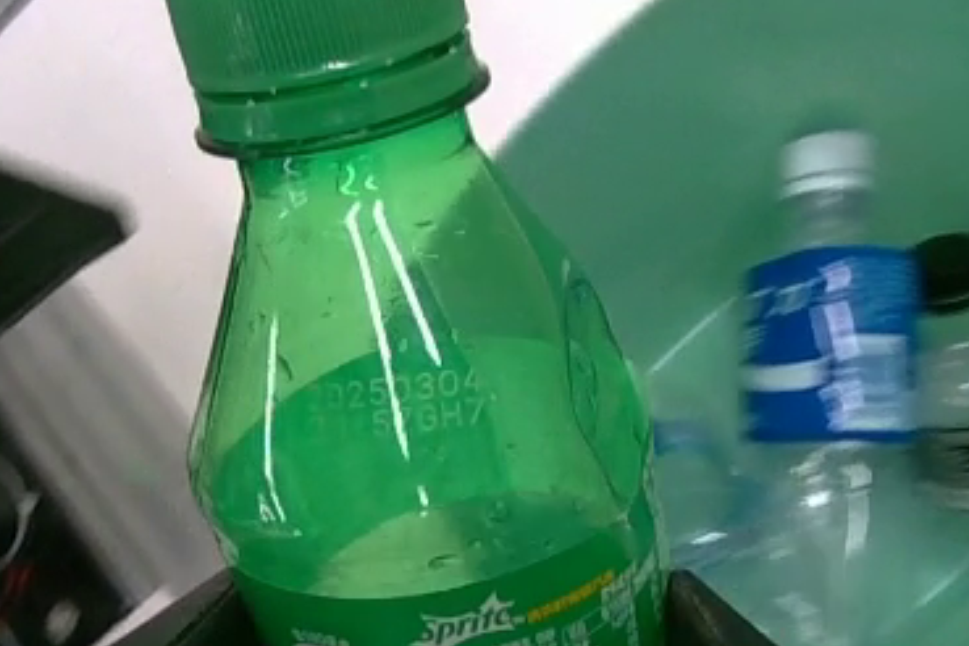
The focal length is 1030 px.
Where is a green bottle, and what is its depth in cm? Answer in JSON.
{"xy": [421, 479], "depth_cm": 10.8}
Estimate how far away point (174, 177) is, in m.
0.595
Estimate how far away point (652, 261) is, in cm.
39.6
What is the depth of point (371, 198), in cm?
10.2
